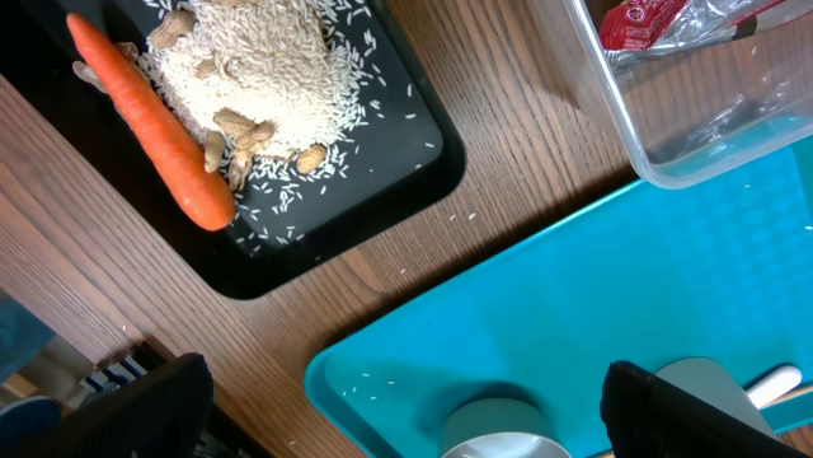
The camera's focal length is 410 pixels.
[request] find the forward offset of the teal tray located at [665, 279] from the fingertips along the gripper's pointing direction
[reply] 19.2 cm or so.
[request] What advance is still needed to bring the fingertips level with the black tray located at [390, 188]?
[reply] 19.1 cm ahead.
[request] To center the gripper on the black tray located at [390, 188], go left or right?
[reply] From what I can see, left.
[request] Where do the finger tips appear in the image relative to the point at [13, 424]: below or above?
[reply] The finger tips appear above the point at [13, 424] in the image.
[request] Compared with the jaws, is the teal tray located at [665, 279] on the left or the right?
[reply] Easy: right.
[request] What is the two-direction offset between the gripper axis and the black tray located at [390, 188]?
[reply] Move the gripper 1.1 cm left and 2.5 cm down.
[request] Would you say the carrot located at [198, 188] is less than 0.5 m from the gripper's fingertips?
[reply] Yep.
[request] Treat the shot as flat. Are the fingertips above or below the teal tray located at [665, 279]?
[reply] In the shot, the fingertips are below the teal tray located at [665, 279].
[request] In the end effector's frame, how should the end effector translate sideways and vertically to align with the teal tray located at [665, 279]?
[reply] The sideways and vertical offset from the gripper's axis to the teal tray located at [665, 279] is 19.5 cm right and 9.8 cm down.
